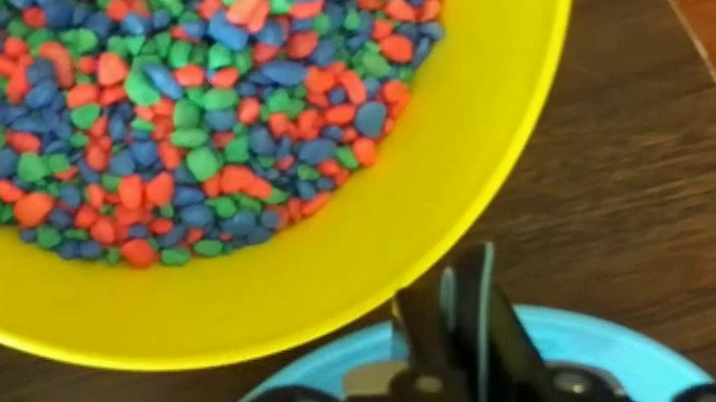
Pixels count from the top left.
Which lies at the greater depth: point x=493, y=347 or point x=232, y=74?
point x=232, y=74
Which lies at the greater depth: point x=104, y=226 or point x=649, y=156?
point x=649, y=156
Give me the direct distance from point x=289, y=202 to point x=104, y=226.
4.9 cm
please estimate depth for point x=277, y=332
20.7 cm
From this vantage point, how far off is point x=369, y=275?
21.1 cm
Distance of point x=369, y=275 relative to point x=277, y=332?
2.6 cm
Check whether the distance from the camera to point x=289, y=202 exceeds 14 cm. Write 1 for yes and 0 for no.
1
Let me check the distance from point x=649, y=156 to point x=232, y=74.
13.9 cm
